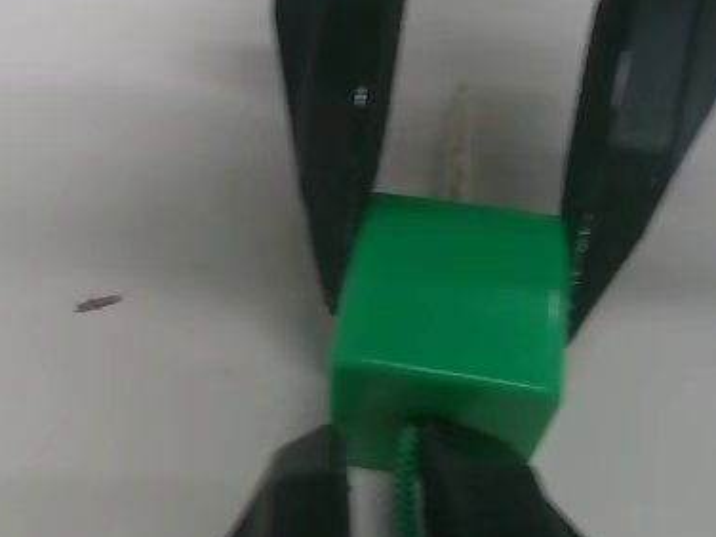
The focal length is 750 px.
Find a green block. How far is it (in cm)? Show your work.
Location: (454, 307)
Opposite edges: (338, 327), (563, 351)
Apparent size = √((563 - 338)² + (351 - 327)²) = 226 px
True size ≈ 2.8 cm
Distance = focal length · true size / apparent size = 750 · 2.8 / 226 = 9.3 cm
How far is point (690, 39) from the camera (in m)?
0.093
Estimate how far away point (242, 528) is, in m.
0.074
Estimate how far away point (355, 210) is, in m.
0.102
